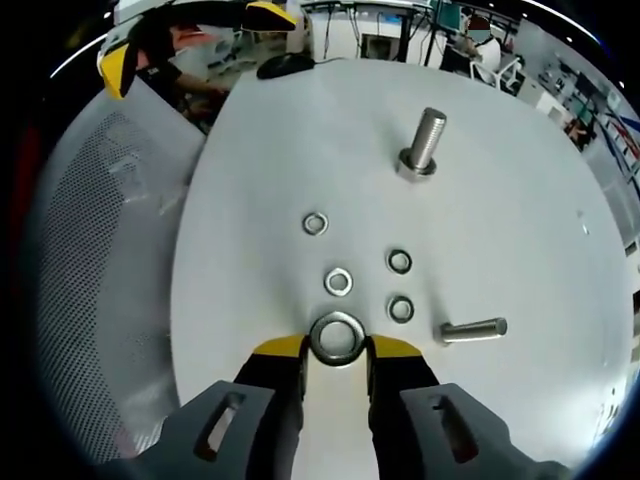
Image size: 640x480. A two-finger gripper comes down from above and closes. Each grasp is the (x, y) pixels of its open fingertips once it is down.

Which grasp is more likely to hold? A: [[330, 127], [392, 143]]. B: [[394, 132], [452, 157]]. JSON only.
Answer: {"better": "B", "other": "misses"}

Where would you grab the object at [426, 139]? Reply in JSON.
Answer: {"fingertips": [[396, 138], [450, 151]]}

